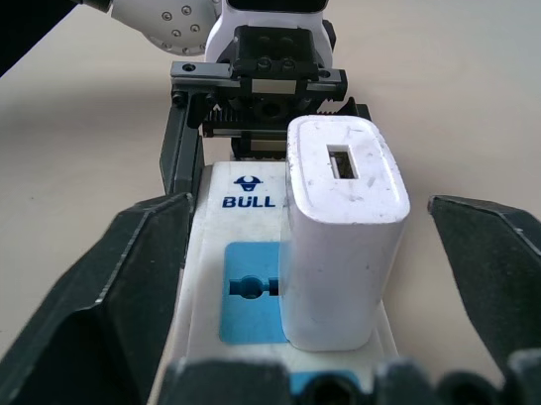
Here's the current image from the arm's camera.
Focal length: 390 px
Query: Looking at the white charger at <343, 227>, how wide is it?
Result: About 1.0 in.
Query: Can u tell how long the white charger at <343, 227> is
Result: About 2.4 in.
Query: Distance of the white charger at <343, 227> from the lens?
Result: About 3.2 in.
